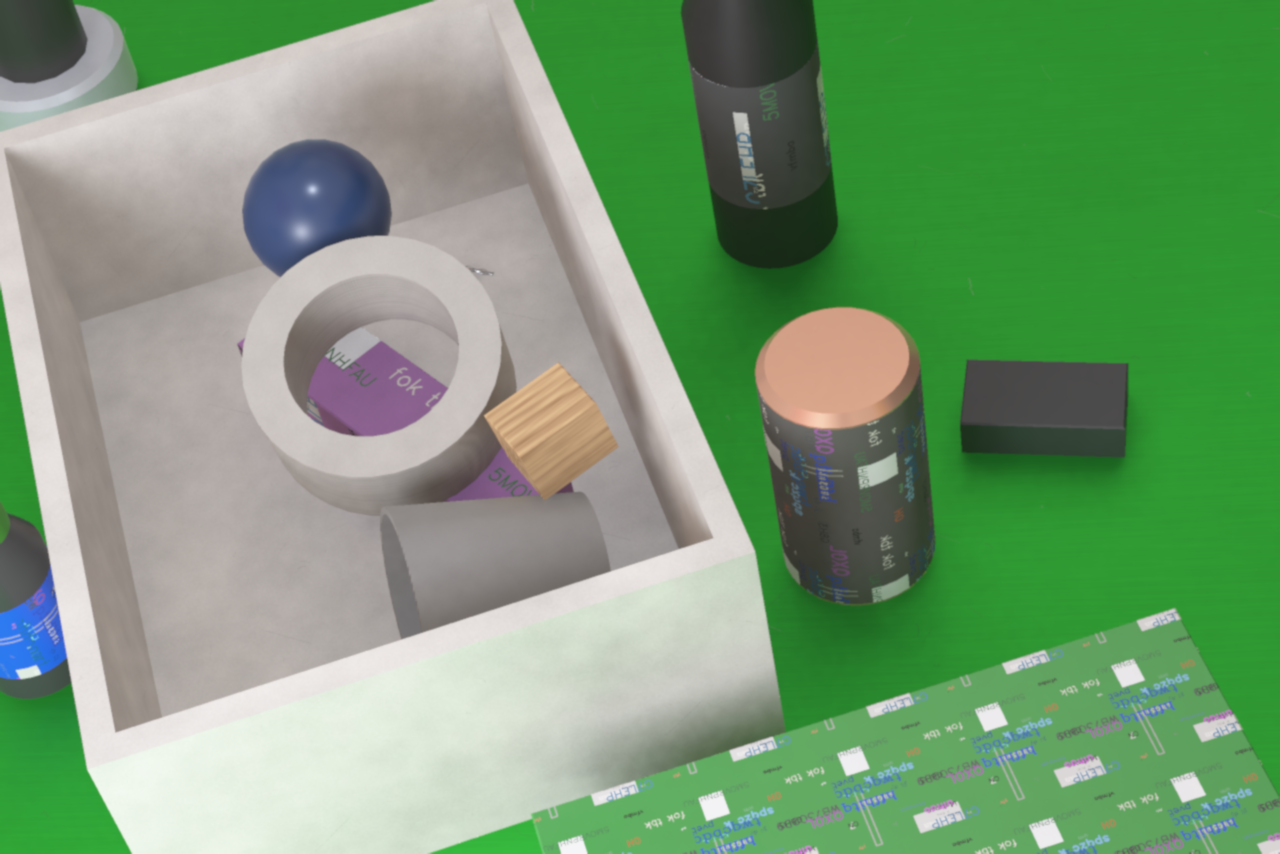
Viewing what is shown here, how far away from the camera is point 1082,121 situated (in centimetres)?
126.5

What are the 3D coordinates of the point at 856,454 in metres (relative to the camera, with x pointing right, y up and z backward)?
(0.086, -0.011, -1.007)

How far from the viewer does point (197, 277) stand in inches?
49.94

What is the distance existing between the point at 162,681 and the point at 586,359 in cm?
25.0

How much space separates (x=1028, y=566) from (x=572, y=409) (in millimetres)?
211

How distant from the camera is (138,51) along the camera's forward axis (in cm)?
141.1

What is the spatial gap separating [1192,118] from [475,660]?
51.1cm

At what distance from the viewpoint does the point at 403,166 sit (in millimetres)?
1257

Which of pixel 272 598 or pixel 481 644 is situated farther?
pixel 272 598

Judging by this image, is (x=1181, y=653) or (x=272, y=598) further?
(x=272, y=598)

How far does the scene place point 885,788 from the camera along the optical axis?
95.5cm

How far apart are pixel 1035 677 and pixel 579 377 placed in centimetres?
30.5

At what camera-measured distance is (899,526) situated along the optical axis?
104.9cm

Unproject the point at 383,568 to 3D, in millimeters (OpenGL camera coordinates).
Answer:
(-114, -63, -1131)

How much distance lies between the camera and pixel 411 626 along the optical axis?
42.60 inches

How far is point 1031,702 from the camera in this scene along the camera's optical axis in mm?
972
